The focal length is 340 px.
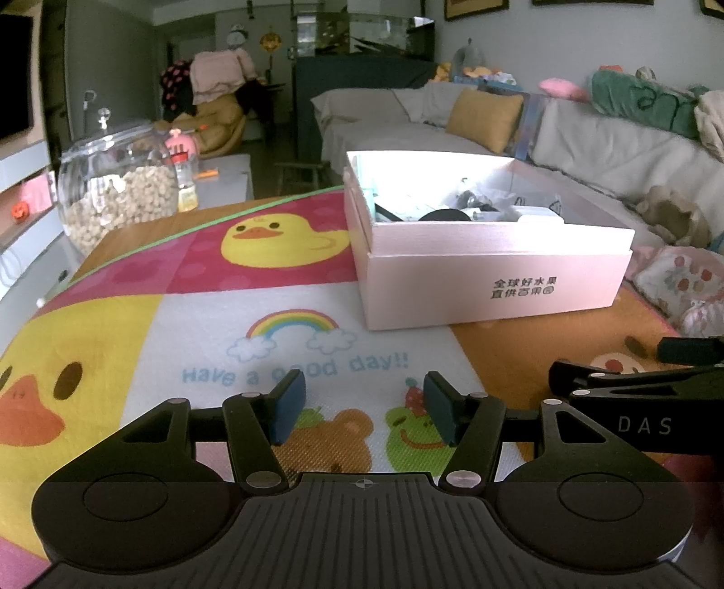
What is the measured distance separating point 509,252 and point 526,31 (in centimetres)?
175.3

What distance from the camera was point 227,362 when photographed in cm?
17.8

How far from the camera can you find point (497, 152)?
116.0cm

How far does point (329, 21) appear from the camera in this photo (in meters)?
1.759

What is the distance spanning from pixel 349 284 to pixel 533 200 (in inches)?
8.65

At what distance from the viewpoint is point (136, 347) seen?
0.180m

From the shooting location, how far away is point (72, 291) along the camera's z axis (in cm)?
23.1

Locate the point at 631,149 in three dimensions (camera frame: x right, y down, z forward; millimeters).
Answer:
(777, -434, 672)

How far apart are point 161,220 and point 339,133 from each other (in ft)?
4.491

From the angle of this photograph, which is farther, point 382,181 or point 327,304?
point 382,181

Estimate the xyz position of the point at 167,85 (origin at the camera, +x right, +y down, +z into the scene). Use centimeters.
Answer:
(-141.0, -154.5, 177.5)

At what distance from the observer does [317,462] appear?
133 millimetres

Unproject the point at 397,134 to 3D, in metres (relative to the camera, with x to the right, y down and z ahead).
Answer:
(0.153, -0.713, 1.342)

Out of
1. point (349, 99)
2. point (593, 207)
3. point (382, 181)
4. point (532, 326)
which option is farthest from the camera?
point (349, 99)

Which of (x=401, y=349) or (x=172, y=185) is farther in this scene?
(x=172, y=185)

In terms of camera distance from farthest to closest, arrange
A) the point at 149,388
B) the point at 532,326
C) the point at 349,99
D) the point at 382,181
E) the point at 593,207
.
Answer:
1. the point at 349,99
2. the point at 382,181
3. the point at 593,207
4. the point at 532,326
5. the point at 149,388

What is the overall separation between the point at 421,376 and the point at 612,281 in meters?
0.169

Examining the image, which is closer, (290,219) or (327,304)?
(327,304)

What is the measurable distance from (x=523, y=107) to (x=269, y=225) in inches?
46.46

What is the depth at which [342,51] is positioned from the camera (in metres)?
1.887

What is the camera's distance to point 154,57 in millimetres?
2771

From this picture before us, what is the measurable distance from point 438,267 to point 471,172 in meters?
0.218

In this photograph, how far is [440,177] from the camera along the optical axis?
341 millimetres
